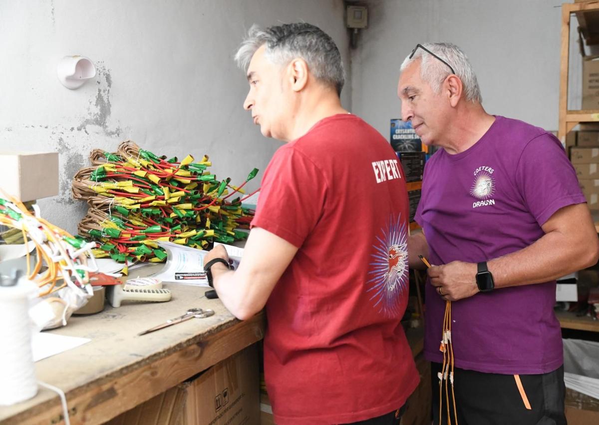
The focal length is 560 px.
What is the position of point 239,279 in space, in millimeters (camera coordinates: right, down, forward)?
(-125, 140, 1171)

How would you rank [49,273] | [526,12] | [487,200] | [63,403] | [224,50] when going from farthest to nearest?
1. [526,12]
2. [224,50]
3. [487,200]
4. [49,273]
5. [63,403]

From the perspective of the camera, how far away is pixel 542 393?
1613mm

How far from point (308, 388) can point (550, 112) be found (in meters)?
3.11

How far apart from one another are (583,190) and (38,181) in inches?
98.6

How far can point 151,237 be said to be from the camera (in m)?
1.83

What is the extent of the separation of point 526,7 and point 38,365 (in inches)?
144

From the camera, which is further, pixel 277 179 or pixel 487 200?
pixel 487 200

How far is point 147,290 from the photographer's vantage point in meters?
1.39

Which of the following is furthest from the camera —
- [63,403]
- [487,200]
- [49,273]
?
[487,200]

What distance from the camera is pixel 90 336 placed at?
1148mm

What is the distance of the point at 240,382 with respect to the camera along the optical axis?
66.4 inches

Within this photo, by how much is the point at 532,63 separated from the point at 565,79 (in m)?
1.42

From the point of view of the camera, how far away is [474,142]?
1699mm

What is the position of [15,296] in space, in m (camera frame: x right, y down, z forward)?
(-0.41, 0.12, 0.81)

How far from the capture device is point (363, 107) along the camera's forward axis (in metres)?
4.26

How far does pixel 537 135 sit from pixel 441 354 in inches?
28.6

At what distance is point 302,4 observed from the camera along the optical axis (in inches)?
140

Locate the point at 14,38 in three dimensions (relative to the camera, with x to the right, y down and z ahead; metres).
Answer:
(-0.92, -0.56, 1.83)

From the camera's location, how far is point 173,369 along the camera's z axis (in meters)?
1.13

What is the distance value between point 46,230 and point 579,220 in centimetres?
132

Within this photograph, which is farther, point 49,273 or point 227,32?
point 227,32

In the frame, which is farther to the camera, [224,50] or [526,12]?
[526,12]
